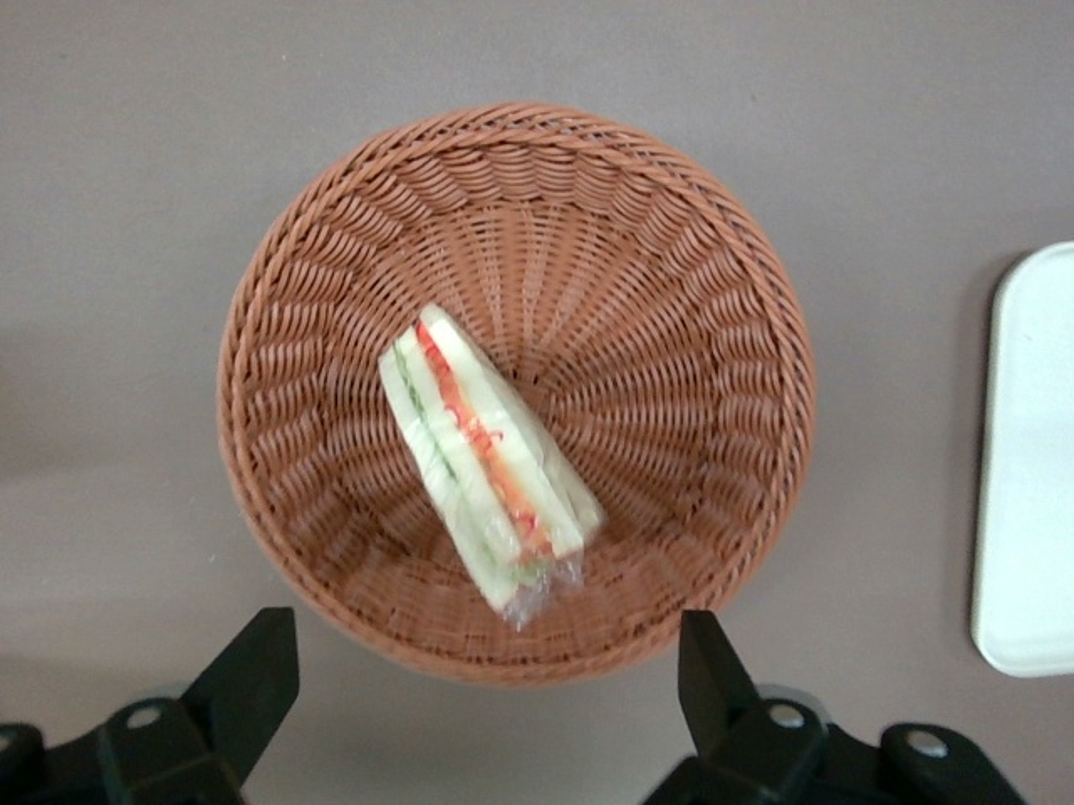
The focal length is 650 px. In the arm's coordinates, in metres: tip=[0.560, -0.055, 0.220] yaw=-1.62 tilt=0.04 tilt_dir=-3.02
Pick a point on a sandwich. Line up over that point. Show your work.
Sandwich: at (489, 462)
Spot straight below the gripper: (509, 483)
Gap right in the picture ≈ -0.009 m
Gap up in the picture ≈ 0.007 m
Picture right, in the arm's axes = (cos(yaw), sin(yaw)) = (cos(-1.62), sin(-1.62)) = (-0.049, -0.999)
Picture up, in the arm's axes = (-sin(yaw), cos(yaw)) = (0.999, -0.049)
Move = gap right × picture right + gap up × picture up = -0.009 × (-0.049, -0.999) + 0.007 × (0.999, -0.049) = (0.007, 0.009) m
New position = tip + move = (0.560, -0.055) + (0.007, 0.009) = (0.567, -0.046) m
Length of the move = √(0.007² + 0.009²) = 0.011 m
Lined up to begin with (within 0.02 m)? 0.011 < 0.02, so yes
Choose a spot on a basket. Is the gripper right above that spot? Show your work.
Basket: at (672, 369)
Spot straight below the gripper: (509, 483)
Gap right in the picture ≈ 0.086 m
Gap up in the picture ≈ 0.033 m
Picture right, in the arm's axes = (cos(yaw), sin(yaw)) = (cos(-1.62), sin(-1.62)) = (-0.049, -0.999)
Picture up, in the arm's axes = (-sin(yaw), cos(yaw)) = (0.999, -0.049)
Move = gap right × picture right + gap up × picture up = 0.086 × (-0.049, -0.999) + 0.033 × (0.999, -0.049) = (0.029, -0.088) m
New position = tip + move = (0.560, -0.055) + (0.029, -0.088) = (0.589, -0.143) m
Length of the move = √(0.029² + (-0.088)²) = 0.093 m
Lined up (within 0.02 m)? 0.093 ≥ 0.02, so no
